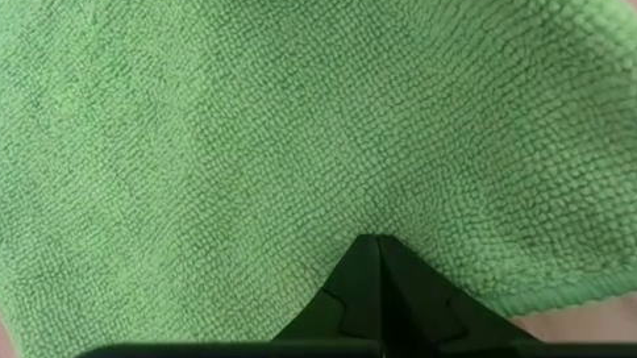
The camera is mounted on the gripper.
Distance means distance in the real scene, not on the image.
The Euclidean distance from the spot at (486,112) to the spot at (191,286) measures 9.1 cm.
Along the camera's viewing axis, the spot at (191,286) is 12.2 cm out.
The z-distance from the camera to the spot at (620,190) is 8.3 cm.
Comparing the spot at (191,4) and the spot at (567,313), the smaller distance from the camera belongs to the spot at (567,313).
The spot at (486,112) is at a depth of 9.4 cm.
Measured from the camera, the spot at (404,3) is 10.1 cm away.
